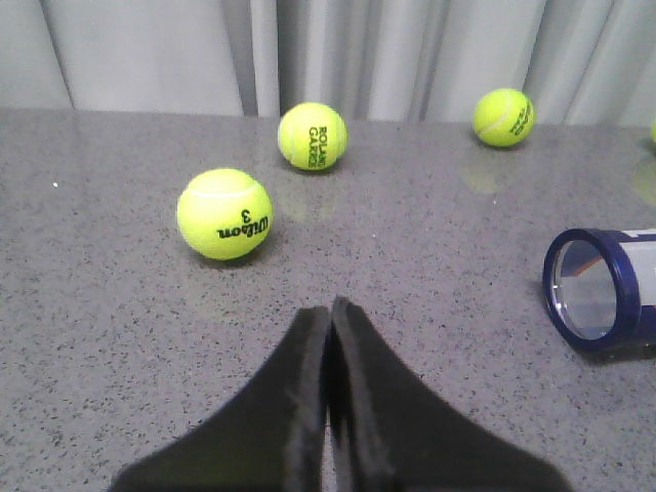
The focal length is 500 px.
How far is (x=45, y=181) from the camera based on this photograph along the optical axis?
465mm

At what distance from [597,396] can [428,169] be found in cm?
28.7

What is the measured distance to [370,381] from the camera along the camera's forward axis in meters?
0.083

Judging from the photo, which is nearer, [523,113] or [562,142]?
[523,113]

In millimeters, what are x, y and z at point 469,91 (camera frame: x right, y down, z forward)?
(179, -167, 641)

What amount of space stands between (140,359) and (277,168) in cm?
25.8

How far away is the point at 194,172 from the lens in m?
0.496

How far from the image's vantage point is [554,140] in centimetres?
61.9

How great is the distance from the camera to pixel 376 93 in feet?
2.072

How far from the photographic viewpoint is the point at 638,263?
293 millimetres

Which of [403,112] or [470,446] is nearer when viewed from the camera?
[470,446]

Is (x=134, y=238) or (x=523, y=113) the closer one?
(x=134, y=238)

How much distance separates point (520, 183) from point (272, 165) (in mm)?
256

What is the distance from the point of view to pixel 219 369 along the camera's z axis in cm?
30.3

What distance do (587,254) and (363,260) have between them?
159 millimetres

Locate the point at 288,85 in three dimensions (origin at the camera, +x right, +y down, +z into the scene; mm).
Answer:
(-50, -172, 629)

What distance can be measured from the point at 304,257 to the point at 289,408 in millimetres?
322

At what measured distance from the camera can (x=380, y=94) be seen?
63.0 centimetres

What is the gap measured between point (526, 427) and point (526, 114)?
37.7 centimetres

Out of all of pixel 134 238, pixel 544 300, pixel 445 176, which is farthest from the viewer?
pixel 445 176

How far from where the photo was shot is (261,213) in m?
0.365

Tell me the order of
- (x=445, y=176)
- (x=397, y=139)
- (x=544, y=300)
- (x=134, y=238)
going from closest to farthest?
(x=544, y=300)
(x=134, y=238)
(x=445, y=176)
(x=397, y=139)

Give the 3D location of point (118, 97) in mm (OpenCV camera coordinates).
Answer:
(-250, -149, 602)
